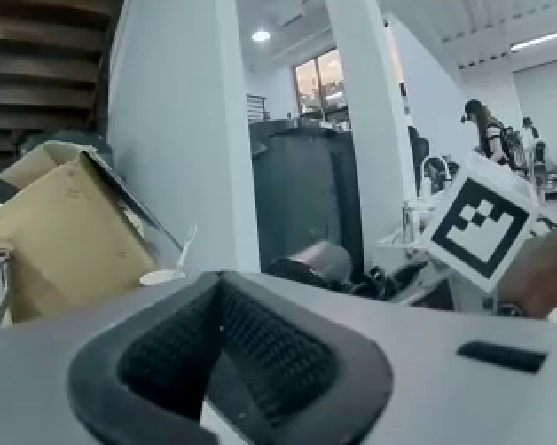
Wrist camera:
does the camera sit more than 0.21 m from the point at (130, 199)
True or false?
true
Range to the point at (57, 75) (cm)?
Roughly 125.3 cm.
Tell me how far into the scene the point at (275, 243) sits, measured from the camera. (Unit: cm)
110.3 cm, roughly.
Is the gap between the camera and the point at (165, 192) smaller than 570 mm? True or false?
false
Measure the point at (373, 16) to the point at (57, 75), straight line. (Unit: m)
roughly 2.116 m
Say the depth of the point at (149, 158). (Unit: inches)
Roughly 50.7 in from the viewpoint.
